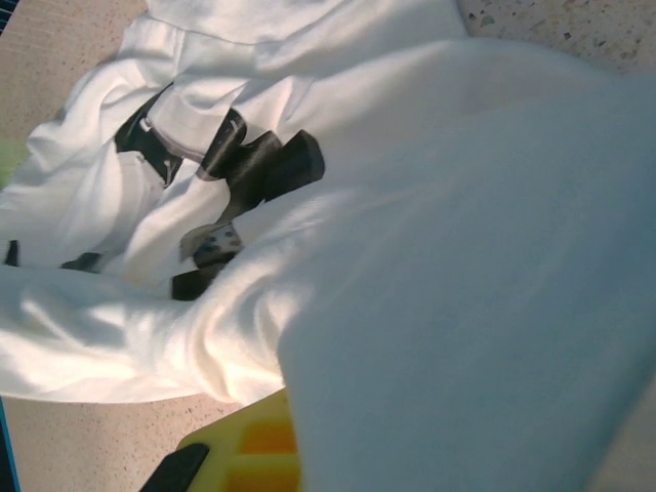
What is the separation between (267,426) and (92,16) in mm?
411

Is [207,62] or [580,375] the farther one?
[207,62]

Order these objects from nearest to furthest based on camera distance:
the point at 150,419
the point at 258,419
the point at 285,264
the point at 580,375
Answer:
the point at 258,419
the point at 580,375
the point at 285,264
the point at 150,419

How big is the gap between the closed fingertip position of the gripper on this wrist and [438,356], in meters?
0.046

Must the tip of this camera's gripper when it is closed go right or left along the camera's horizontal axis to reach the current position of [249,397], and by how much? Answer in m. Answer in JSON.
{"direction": "left", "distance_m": 0.043}

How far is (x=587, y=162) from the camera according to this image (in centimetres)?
13.2

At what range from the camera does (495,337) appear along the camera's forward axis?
12.7 centimetres

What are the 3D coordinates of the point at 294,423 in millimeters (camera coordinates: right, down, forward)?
(-6, 31, 70)

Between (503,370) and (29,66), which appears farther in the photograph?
(29,66)

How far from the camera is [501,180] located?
144 mm

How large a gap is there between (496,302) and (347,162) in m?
0.104

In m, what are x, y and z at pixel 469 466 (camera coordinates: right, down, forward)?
(0.020, 0.031, 0.056)

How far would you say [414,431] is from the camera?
0.070m

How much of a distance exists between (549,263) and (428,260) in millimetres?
39

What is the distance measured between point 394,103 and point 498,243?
0.088m

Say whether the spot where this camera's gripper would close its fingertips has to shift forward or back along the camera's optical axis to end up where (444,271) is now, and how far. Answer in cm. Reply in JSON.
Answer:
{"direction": "forward", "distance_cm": 4.7}

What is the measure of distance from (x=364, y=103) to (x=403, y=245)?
84 millimetres

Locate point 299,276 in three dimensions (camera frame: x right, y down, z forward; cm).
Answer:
(-1.2, 1.0, 15.8)

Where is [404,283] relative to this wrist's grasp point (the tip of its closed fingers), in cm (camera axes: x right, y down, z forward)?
(2.5, -2.3, 4.9)

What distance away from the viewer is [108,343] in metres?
0.255

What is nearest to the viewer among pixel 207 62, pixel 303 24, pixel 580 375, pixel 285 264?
pixel 580 375

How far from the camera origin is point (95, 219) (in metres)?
0.337

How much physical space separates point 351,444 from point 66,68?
0.462m

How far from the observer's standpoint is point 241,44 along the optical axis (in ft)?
0.787

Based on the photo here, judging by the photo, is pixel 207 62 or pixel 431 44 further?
pixel 207 62

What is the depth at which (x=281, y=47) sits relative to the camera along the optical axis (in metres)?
0.223

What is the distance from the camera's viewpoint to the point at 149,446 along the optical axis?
0.370 metres
